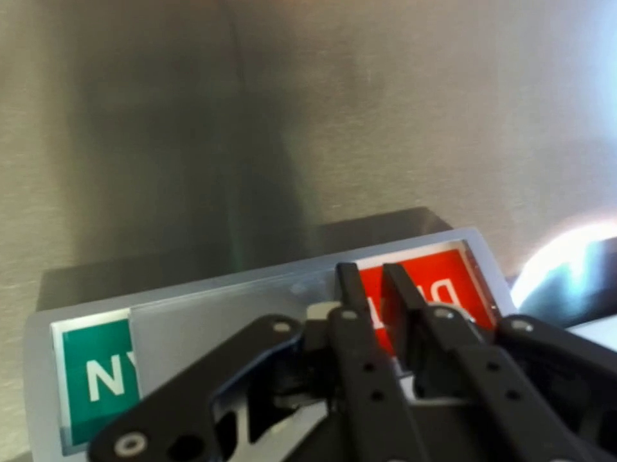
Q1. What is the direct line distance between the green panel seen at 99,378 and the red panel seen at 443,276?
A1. 135 millimetres

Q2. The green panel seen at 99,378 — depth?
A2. 151 millimetres

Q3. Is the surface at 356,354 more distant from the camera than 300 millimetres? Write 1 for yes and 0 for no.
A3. 0

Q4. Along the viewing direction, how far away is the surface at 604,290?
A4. 219 millimetres

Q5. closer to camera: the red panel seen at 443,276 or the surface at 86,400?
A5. the surface at 86,400

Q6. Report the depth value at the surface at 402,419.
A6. 80 millimetres

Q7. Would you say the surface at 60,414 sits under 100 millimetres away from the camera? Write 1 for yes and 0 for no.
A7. 0

